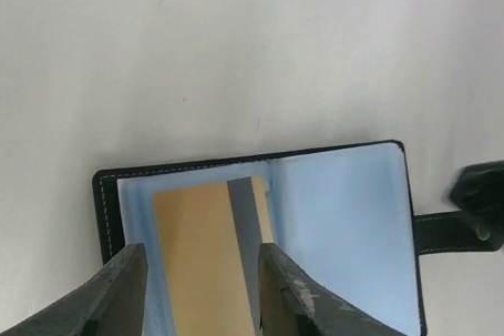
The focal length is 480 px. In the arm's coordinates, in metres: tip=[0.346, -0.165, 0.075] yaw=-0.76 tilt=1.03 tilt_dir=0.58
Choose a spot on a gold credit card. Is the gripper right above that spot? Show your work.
Gold credit card: at (212, 215)
Spot straight below the gripper: (159, 252)
Error right in the picture: about 0.023 m
Error up in the picture: about 0.015 m
Picture right, in the arm's axes = (cos(yaw), sin(yaw)) = (cos(-0.76), sin(-0.76)) = (0.725, -0.689)
Picture up, in the arm's axes = (-sin(yaw), cos(yaw)) = (0.689, 0.725)
Move = error right * picture right + error up * picture up = 0.023 * (0.725, -0.689) + 0.015 * (0.689, 0.725) = (0.027, -0.005) m
New position = tip + move = (0.346, -0.165) + (0.027, -0.005) = (0.373, -0.170) m
Length of the move = sqrt(0.027^2 + (-0.005)^2) = 0.027 m
Lined up (within 0.02 m)? 0.027 >= 0.02, so no
